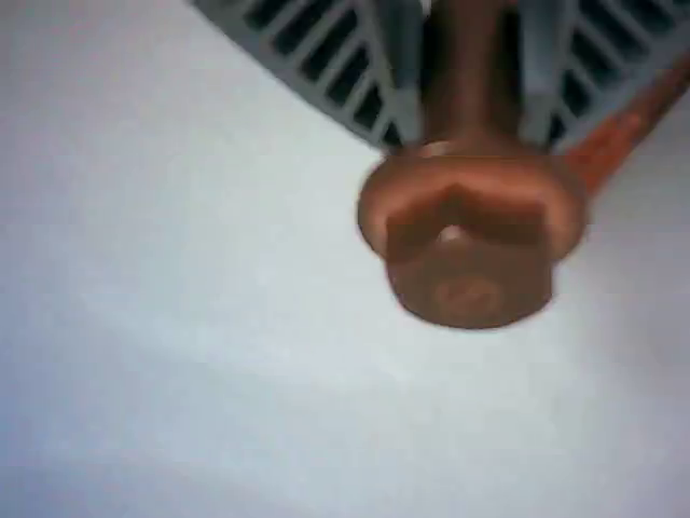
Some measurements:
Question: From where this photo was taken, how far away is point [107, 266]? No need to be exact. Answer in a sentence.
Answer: The camera sees point [107, 266] at a depth of 7 inches.

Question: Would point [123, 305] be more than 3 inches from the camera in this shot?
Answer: Yes

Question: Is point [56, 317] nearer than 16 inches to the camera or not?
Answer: Yes

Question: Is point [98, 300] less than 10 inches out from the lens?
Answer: Yes

